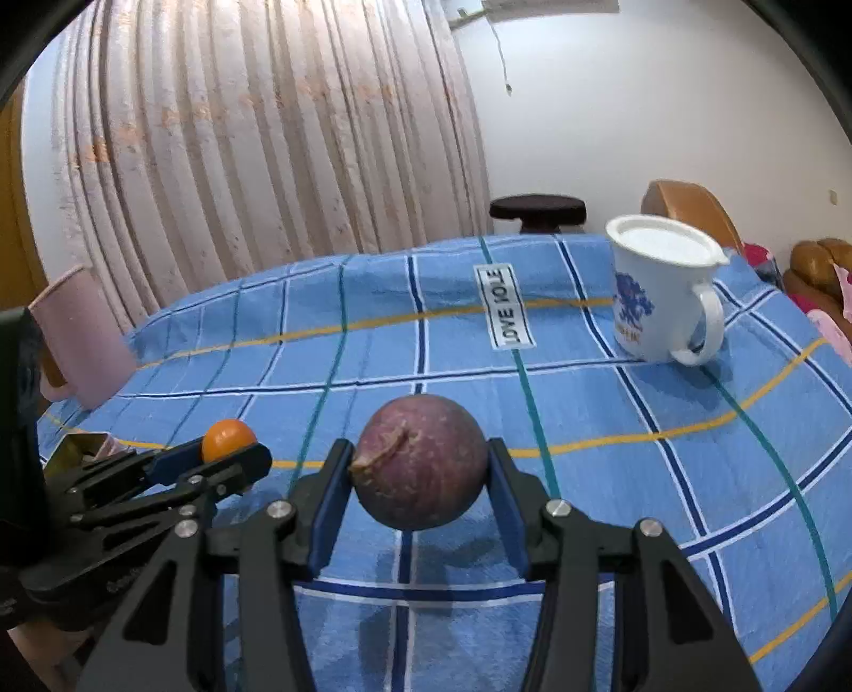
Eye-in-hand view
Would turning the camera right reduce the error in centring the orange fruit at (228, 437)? No.
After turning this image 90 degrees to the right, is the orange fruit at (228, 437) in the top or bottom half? Top.
